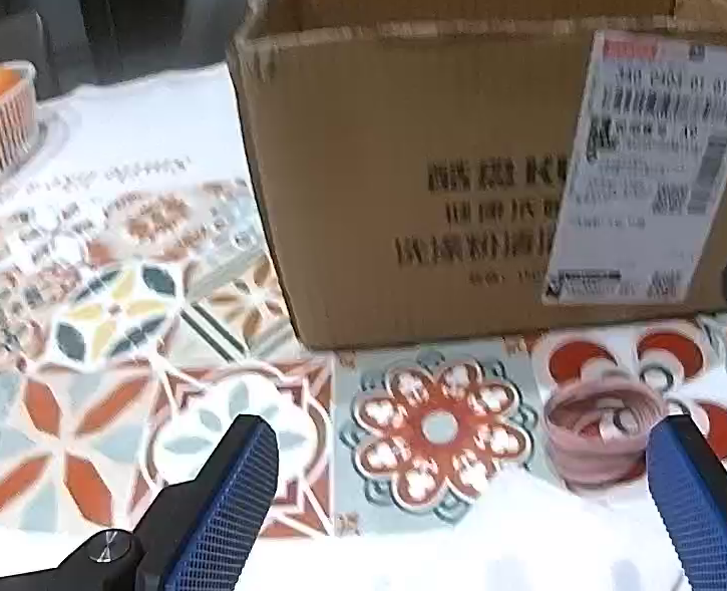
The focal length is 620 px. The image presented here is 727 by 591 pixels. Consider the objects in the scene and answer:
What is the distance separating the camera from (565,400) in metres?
0.23

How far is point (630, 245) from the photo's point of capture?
0.25 m

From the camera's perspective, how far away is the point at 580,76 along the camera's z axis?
0.659ft

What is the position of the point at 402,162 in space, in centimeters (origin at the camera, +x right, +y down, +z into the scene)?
(1.4, -5.0, 22.7)

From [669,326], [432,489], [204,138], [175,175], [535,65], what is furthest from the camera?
[204,138]

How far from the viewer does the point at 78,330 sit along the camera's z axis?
336mm

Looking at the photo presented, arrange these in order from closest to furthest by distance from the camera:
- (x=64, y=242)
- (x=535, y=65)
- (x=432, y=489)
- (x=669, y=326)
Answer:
(x=535, y=65)
(x=432, y=489)
(x=669, y=326)
(x=64, y=242)

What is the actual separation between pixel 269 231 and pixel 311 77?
0.234 ft

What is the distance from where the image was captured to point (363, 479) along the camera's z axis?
240 mm

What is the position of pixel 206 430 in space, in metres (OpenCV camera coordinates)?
(-0.072, 0.061, 0.270)

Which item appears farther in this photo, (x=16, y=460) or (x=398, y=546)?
(x=16, y=460)

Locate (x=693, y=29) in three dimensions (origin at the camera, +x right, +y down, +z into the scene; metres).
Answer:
(0.117, -0.097, 0.185)

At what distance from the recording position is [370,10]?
322mm

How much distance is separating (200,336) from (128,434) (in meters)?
0.07

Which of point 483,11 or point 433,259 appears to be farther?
point 483,11

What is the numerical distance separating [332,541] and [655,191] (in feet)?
0.62

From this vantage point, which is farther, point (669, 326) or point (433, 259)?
point (669, 326)

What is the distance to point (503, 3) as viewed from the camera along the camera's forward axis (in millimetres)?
314

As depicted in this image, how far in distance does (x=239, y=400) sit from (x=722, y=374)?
0.23 metres

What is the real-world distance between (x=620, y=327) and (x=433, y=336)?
92mm

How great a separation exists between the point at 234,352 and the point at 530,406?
0.15 metres

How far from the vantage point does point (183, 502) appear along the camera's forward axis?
93 mm

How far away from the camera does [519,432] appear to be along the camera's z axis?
0.807 feet
